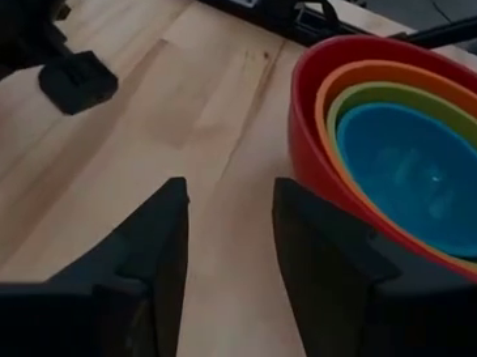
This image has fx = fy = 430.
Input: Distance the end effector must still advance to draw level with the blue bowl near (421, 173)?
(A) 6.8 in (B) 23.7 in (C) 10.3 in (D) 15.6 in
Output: C
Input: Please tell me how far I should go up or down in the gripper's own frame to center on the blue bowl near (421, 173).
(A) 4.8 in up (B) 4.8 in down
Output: B
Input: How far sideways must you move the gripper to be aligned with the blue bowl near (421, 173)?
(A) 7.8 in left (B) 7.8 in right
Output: B
